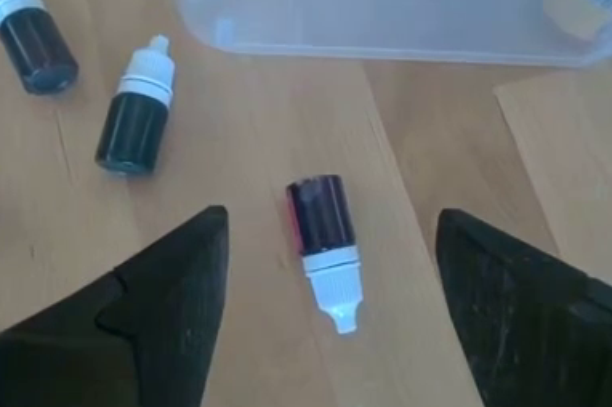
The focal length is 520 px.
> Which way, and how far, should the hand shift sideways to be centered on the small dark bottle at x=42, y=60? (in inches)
left by 3.5 inches
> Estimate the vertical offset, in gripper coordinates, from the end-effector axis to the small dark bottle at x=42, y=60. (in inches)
up by 1.0 inches
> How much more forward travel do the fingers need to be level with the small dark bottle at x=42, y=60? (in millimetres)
72 millimetres
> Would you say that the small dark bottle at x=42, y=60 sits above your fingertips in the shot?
yes
